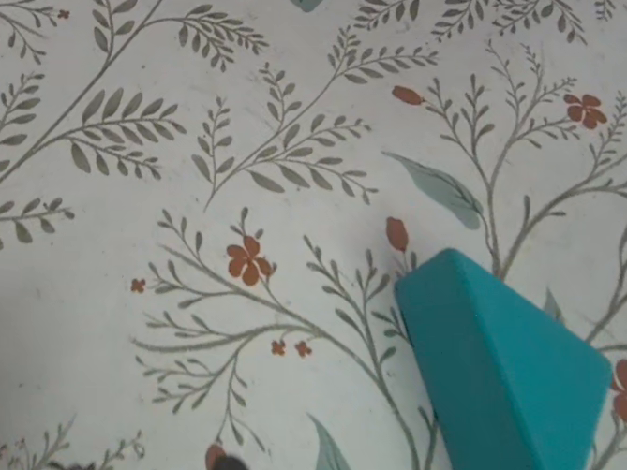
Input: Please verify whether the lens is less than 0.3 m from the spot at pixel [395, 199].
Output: Yes.
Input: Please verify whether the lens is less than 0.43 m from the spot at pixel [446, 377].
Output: Yes.
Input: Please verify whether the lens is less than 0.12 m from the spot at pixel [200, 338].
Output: No.
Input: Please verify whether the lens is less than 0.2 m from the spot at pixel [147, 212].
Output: Yes.
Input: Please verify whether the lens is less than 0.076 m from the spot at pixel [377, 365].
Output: No.
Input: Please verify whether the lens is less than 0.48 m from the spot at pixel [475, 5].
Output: Yes.
